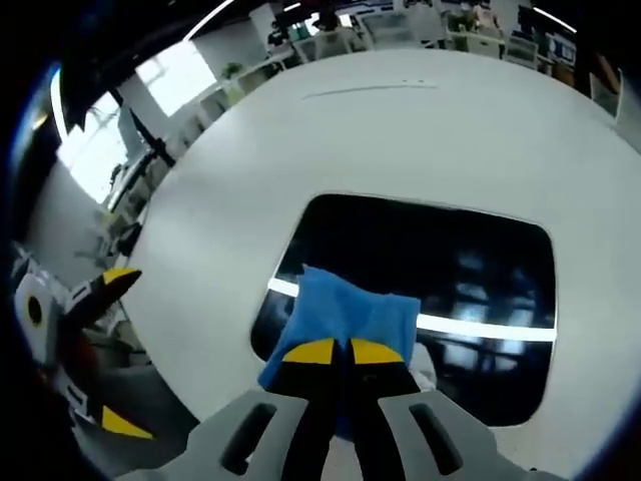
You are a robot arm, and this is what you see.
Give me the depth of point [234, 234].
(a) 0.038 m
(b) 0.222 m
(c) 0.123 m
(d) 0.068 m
(b) 0.222 m
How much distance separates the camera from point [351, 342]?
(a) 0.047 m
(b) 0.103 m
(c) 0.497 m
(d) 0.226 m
(b) 0.103 m
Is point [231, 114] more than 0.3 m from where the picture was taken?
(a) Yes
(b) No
(a) Yes
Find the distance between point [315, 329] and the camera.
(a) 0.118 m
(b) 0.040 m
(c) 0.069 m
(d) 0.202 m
(a) 0.118 m
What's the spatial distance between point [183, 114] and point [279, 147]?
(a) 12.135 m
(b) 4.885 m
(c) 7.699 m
(b) 4.885 m
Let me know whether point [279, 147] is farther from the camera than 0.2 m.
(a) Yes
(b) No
(a) Yes
